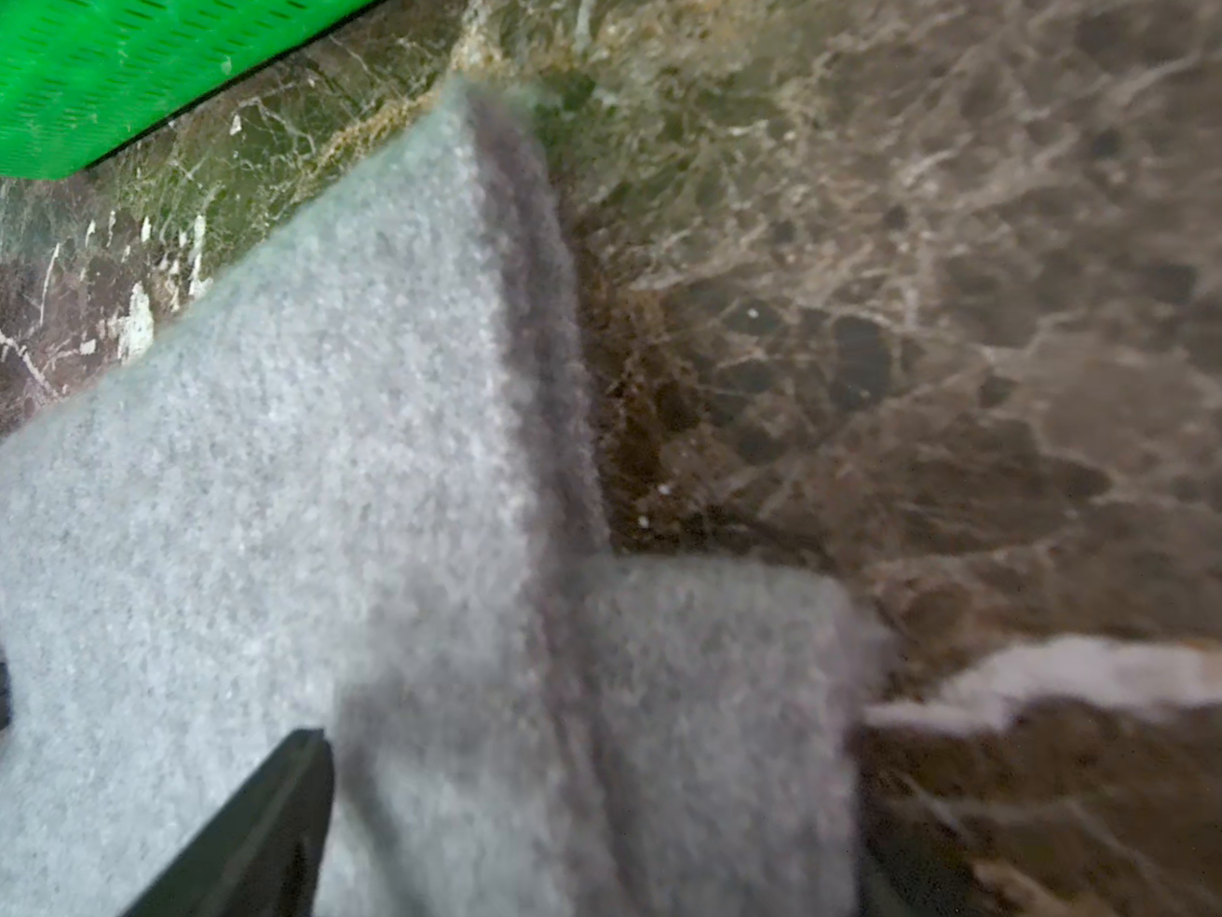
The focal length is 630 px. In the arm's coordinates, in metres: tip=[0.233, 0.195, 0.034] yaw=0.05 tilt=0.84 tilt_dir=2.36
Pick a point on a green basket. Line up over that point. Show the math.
Green basket: at (4, 1)
Spot straight below the gripper: (629, 719)
Gap right in the image ~ -0.118 m
Gap up in the image ~ 0.142 m
Image right, in the arm's axes = (cos(yaw), sin(yaw)) = (cos(0.05), sin(0.05)) = (0.999, 0.050)
Image up, in the arm's axes = (-sin(yaw), cos(yaw)) = (-0.050, 0.999)
Move = gap right * image right + gap up * image up = -0.118 * (0.999, 0.050) + 0.142 * (-0.050, 0.999) = (-0.125, 0.136) m
Target = tip + move = (0.233, 0.195) + (-0.125, 0.136) = (0.108, 0.331) m
Distance to move = sqrt((-0.125)**2 + 0.136**2) = 0.185 m
Lined up already (within 0.02 m)? 0.185 >= 0.02, so no
